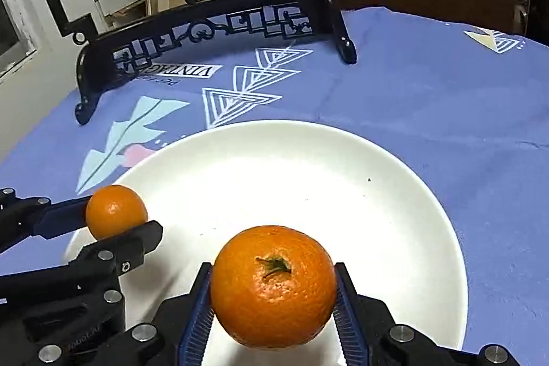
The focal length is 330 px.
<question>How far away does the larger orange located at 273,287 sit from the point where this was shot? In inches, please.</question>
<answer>3.6 inches.</answer>
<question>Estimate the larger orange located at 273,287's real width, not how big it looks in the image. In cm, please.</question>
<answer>4.0 centimetres.</answer>
